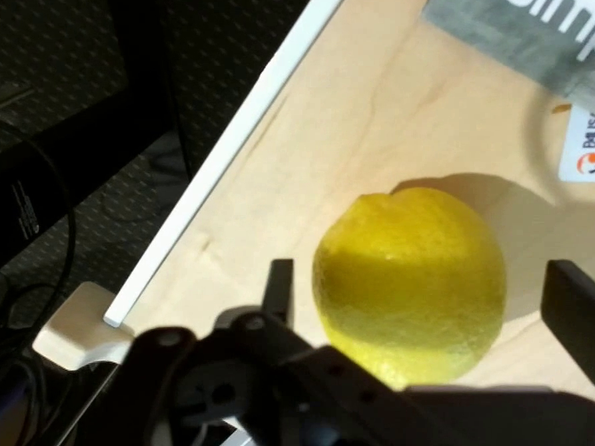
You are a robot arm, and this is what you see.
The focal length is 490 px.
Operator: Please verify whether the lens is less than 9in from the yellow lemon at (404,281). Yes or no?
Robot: Yes.
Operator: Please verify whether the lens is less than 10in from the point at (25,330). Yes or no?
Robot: No.
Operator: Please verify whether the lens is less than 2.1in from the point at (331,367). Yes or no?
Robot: No.
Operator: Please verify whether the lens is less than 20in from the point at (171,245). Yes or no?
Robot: Yes.
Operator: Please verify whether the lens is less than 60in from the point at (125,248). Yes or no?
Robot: Yes.
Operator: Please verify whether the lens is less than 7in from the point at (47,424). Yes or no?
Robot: No.
